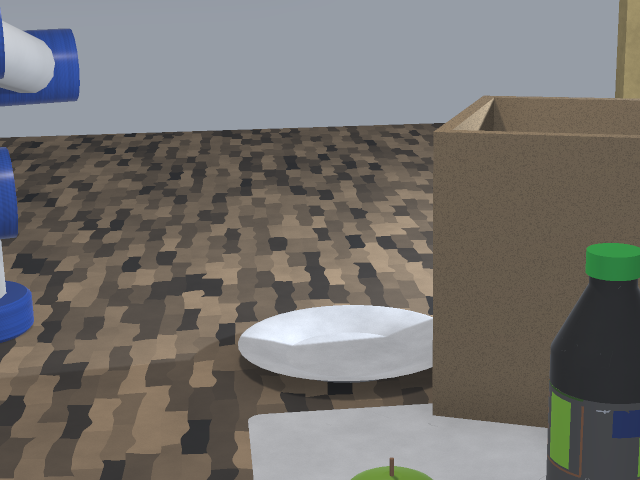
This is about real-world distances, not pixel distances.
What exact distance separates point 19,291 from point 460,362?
465mm

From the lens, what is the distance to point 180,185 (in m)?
1.72

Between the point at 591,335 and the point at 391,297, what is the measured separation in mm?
556

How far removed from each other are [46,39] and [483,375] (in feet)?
2.33

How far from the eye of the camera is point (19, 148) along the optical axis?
6.807 ft

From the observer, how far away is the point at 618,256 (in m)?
0.59

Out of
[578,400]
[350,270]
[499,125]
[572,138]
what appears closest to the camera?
[578,400]

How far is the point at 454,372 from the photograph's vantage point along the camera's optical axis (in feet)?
2.76

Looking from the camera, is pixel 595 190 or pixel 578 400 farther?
pixel 595 190

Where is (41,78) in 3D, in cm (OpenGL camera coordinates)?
(-31.1, 18.0, -124.3)

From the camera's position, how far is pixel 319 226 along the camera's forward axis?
1.45 meters

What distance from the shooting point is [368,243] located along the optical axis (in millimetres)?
1357

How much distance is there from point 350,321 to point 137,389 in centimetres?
22.3

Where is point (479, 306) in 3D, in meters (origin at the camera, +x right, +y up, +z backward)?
(0.118, -0.049, -0.823)

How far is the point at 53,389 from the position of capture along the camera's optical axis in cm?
92.7

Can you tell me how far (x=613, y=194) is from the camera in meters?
0.77
